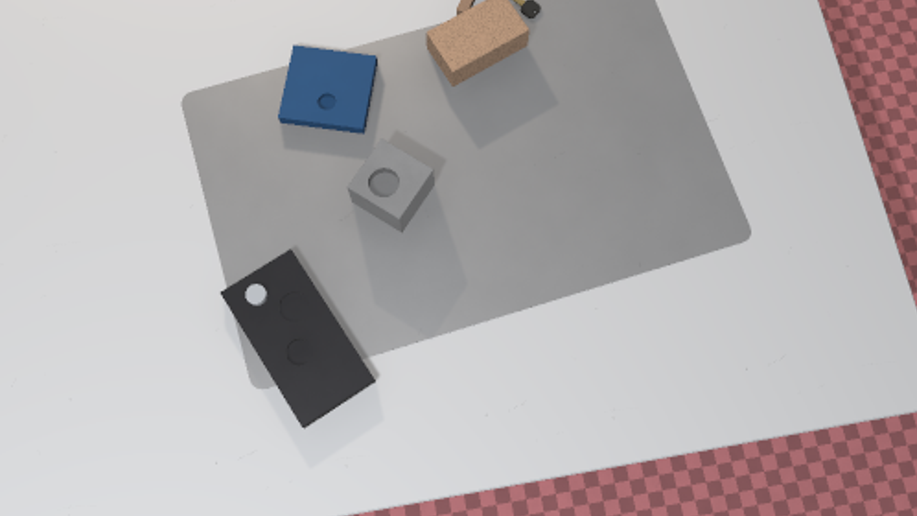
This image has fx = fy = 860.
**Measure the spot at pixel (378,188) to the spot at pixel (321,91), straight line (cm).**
14.7 centimeters

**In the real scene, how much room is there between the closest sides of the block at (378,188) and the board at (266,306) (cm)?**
8.7 centimeters

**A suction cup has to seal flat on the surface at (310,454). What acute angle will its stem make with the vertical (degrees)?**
0 degrees

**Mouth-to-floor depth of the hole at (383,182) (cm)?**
1.3 centimeters

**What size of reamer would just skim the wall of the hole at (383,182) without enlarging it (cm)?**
3.4 centimeters

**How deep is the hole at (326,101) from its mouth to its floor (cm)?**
0.8 centimeters

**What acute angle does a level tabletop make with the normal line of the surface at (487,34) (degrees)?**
90 degrees

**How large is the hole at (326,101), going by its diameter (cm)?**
2.1 centimeters

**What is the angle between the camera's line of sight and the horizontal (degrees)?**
74 degrees

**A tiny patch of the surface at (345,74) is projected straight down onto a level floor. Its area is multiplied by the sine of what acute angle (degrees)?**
90 degrees

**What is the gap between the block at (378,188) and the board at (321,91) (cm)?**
3.6 centimeters

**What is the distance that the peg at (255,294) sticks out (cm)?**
0.8 centimeters

